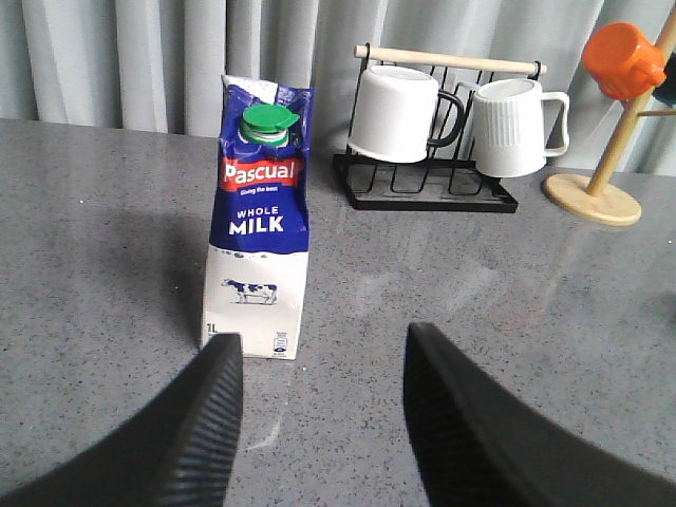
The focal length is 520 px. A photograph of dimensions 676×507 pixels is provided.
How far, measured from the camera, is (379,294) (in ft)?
1.639

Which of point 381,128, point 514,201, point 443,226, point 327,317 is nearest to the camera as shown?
point 327,317

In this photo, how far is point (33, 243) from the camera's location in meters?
0.483

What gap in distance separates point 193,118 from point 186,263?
1.006ft

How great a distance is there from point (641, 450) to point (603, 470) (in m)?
0.401

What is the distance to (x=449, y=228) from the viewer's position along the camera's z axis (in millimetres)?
627

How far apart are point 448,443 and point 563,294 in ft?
1.685

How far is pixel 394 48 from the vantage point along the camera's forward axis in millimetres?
738

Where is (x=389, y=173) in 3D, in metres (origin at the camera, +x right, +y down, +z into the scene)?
(0.071, -0.079, 0.724)

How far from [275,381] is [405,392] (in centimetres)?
29.4

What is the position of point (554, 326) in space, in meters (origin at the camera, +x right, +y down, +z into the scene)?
(0.207, 0.093, 0.501)

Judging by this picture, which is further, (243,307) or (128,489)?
(243,307)

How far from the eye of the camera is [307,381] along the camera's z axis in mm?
396

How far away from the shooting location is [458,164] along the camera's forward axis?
771 millimetres

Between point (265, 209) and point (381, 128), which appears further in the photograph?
point (381, 128)

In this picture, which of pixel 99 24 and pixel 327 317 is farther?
pixel 99 24

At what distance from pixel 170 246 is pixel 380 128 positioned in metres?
0.254

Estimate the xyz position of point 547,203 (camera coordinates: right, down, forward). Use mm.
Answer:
(293, -37, 729)

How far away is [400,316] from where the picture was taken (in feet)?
1.568

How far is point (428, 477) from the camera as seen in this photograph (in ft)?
0.317

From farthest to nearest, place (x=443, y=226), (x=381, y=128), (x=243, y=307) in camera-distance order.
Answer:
(x=443, y=226) > (x=381, y=128) > (x=243, y=307)

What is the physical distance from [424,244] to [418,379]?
489 mm

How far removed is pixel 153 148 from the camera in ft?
2.230
